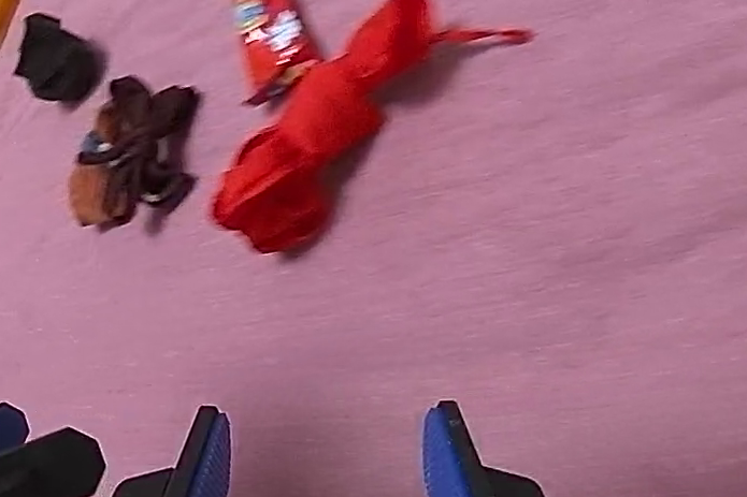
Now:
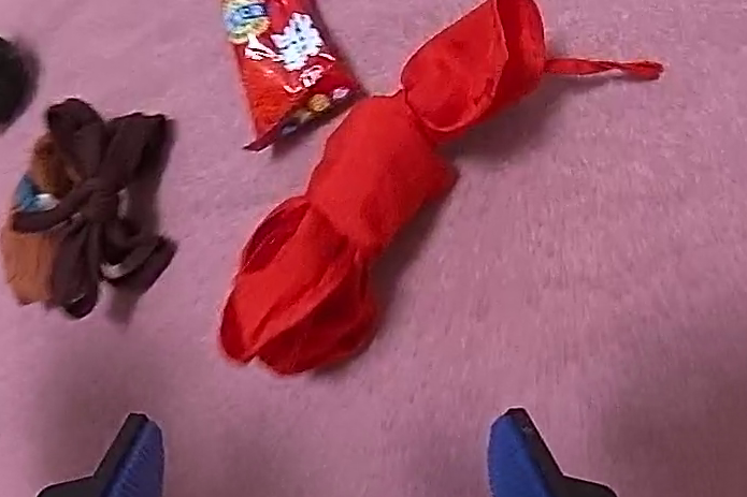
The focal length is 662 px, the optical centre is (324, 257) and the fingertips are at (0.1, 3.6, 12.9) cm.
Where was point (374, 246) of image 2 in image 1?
[317, 155]
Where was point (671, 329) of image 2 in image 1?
[529, 212]
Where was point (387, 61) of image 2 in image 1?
[345, 44]
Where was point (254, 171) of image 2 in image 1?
[253, 122]
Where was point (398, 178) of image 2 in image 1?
[336, 112]
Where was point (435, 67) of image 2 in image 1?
[364, 40]
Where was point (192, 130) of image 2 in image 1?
[214, 98]
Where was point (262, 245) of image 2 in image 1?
[242, 155]
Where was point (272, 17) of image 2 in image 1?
[267, 15]
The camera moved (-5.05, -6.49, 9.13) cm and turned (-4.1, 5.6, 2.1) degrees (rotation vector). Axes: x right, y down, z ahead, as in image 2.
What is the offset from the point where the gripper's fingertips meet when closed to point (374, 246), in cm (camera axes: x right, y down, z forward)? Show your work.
Match in image 1: (317, 155)
Lens distortion: small
With the camera's turn undone = (317, 155) rotated by (4.1, -5.6, -2.1) degrees = (247, 107)
Parallax in y = 107 - 246 = -139 px
Pixels from centre = 107 - 257 = -150 px
Depth = (focal length * move down - pixels from centre * move ahead) / parallax = (662 * (-6.49) - (-150) * 9.13) / (-139) = (-4296.38 - (-1369.5)) / (-139) = -2926.88 / (-139) = 21.1 cm
Right of the camera = (x - centre x) * depth / focal length = (374 - 324) * 21.1 / 662 = 1.6 cm
Down from the camera = (y - centre y) * depth / focal length = (246 - 257) * 21.1 / 662 = -0.4 cm
Offset = (right, down, depth) - fingertips = (1.6, -0.4, 21.1) - (0.1, 3.6, 12.9) = (1.5, -4.0, 8.2) cm
Would the fingertips close on that exact spot? no
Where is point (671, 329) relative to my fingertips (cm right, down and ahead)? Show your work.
Match in image 1: (529, 212)
Lens distortion: too large to triangulate
Depth ≈ 19.3 cm
Right of the camera ≈ 11.3 cm
Down from the camera ≈ 2.3 cm
Offset = (right, down, depth) - fingertips = (11.3, 2.3, 19.3) - (0.1, 3.6, 12.9) = (11.2, -1.3, 6.4) cm
Would the fingertips close on that exact spot? no
